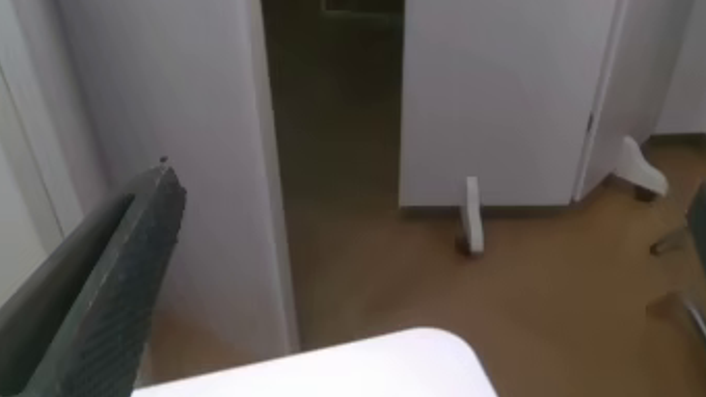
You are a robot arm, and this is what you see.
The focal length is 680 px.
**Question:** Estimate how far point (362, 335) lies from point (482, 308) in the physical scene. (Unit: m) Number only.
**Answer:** 0.246

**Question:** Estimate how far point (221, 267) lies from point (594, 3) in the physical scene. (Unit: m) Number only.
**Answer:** 0.820

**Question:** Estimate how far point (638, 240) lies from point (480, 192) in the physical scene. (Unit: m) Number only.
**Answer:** 0.362

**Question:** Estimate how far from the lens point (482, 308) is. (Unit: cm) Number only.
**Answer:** 132.1

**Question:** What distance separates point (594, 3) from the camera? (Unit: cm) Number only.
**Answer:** 123.3

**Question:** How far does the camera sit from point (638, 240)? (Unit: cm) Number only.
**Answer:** 145.8

